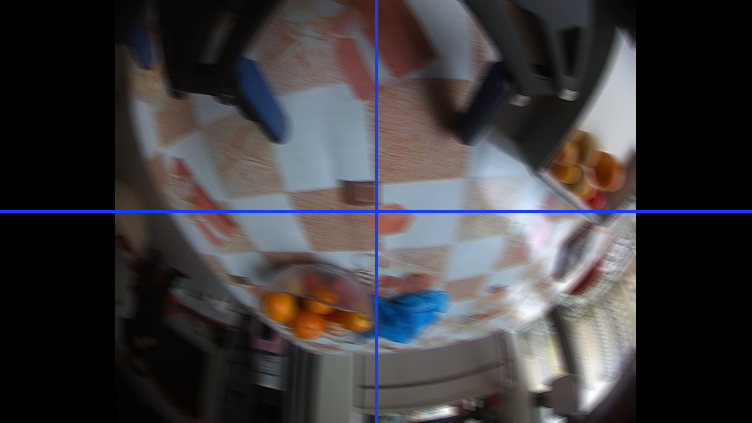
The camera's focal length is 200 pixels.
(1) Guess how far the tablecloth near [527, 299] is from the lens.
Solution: approx. 29.5 cm
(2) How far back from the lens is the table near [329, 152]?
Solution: approx. 12.4 cm
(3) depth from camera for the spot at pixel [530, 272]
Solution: approx. 22.3 cm
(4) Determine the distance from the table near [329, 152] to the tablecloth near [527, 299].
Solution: approx. 46.4 cm
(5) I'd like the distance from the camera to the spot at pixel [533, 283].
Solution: approx. 25.4 cm
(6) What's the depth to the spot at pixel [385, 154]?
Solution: approx. 12.5 cm
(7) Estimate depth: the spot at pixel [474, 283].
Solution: approx. 22.3 cm
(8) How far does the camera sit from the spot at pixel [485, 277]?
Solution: approx. 21.4 cm
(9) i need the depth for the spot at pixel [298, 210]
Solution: approx. 15.1 cm
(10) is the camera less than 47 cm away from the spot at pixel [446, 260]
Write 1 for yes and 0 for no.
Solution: 1
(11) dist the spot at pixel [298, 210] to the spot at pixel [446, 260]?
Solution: approx. 15.0 cm
